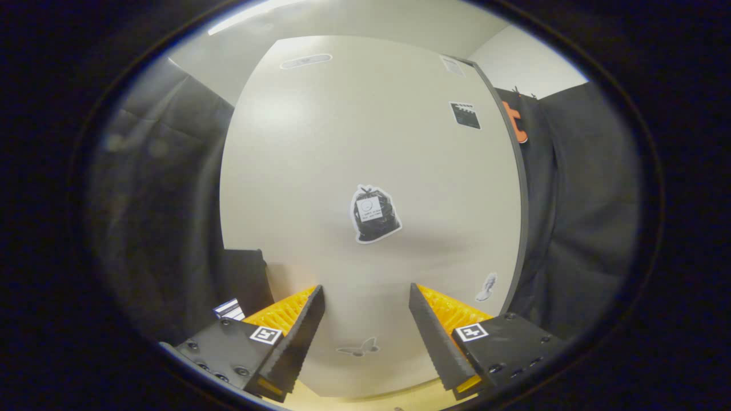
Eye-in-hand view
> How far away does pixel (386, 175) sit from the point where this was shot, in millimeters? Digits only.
145
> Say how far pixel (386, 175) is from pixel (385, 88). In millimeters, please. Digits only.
108
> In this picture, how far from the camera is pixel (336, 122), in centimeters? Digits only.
13.8
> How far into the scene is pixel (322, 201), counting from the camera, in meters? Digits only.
0.137
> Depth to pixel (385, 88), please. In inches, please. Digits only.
5.8
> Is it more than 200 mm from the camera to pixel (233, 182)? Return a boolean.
false
